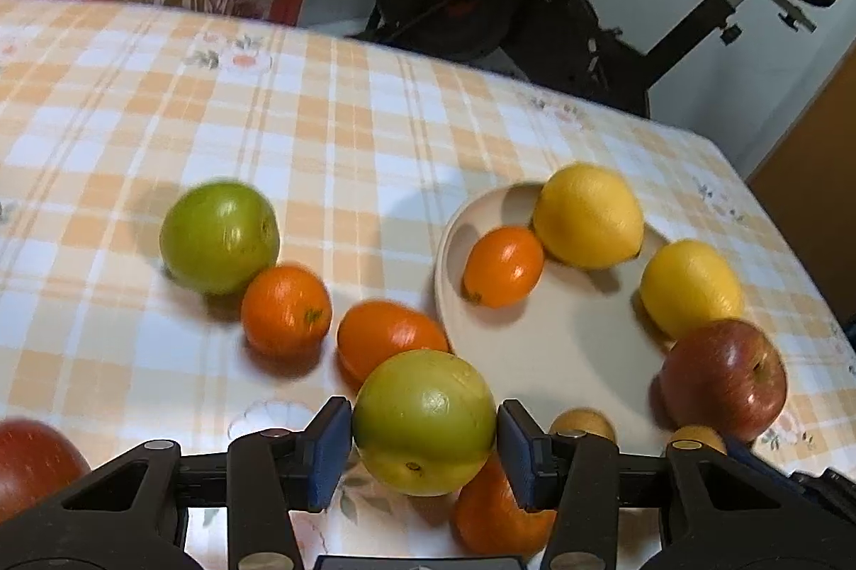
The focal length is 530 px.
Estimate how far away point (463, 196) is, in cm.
30.7
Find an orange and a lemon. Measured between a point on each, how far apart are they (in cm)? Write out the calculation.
Orange: at (284, 311), depth ≈ 18.4 cm
Lemon: at (587, 222), depth ≈ 25.8 cm
Gap in the image plane ≈ 13.9 cm
Depth gap = 25.8 − 18.4 = 7.4 cm
Distance = √(gap in the image plane² + depth gap²) = √(13.9² + 7.4²) = 15.7 cm
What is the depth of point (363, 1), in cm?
144.0
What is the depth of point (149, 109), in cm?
26.6
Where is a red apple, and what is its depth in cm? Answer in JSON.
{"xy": [725, 375], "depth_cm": 20.3}
